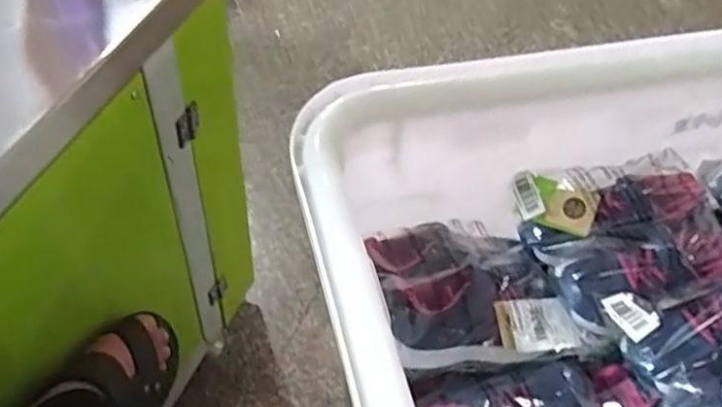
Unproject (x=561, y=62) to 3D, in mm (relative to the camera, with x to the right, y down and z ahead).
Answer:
(189, -133, 654)

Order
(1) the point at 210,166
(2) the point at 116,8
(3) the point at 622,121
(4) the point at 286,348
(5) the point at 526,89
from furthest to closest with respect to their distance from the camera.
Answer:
1. (4) the point at 286,348
2. (1) the point at 210,166
3. (3) the point at 622,121
4. (5) the point at 526,89
5. (2) the point at 116,8

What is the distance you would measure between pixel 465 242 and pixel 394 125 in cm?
15.7

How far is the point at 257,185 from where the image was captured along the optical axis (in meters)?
1.36

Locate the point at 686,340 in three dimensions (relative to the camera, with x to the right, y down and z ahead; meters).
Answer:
(0.293, 0.124, 0.632)

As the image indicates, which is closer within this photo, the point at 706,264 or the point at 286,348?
the point at 706,264

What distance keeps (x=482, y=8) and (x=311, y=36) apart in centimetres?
45.9

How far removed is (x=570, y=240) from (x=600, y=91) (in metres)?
0.16

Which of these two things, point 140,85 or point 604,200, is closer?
point 140,85

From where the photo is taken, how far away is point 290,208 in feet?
4.37

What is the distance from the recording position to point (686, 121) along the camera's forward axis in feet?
2.48

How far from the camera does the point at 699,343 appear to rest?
0.63 meters

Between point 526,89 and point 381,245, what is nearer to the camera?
point 526,89

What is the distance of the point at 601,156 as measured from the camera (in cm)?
75.4

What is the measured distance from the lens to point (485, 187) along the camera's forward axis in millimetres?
729

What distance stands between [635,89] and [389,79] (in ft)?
0.84

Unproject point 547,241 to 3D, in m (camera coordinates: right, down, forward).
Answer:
(0.199, 0.040, 0.741)

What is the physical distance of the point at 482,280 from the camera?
67.3 centimetres

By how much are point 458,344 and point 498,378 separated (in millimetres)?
48

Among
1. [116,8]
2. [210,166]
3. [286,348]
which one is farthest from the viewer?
[286,348]

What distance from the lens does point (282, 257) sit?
4.112 ft

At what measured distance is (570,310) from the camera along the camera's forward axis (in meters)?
0.68

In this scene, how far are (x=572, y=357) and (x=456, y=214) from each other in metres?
0.19
